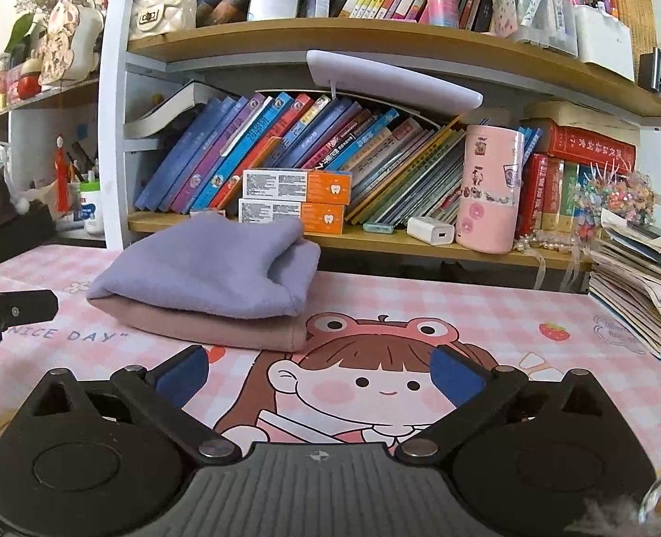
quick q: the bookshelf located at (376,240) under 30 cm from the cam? no
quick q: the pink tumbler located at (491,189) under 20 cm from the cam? no
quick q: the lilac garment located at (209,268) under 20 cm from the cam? no
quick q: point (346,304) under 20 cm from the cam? no
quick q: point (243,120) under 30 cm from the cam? no
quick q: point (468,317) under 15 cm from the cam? no
